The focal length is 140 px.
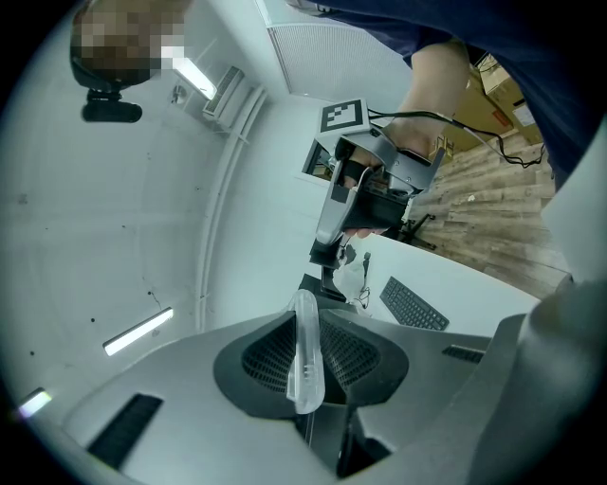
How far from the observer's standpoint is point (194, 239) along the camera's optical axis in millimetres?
2381

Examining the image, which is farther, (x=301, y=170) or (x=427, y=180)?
(x=301, y=170)

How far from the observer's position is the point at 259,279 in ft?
7.950

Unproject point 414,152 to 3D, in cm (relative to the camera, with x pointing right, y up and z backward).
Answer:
(12.8, 10.4, -12.6)

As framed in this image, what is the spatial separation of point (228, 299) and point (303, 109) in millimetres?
3853

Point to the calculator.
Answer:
(304,365)

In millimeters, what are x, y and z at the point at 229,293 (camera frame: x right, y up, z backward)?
(-1494, -1045, -2563)

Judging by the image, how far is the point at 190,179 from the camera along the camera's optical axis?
1872mm

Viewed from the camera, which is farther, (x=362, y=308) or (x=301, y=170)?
(x=301, y=170)

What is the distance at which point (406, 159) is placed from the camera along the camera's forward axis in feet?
0.407

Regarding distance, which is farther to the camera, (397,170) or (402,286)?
(402,286)

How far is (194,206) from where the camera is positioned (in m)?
2.153

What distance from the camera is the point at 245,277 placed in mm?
2460

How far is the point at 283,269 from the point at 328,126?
2.310 metres

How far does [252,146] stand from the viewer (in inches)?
83.91

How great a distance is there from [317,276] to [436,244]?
1689 mm

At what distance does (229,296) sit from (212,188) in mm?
2050

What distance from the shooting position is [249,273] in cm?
243.5
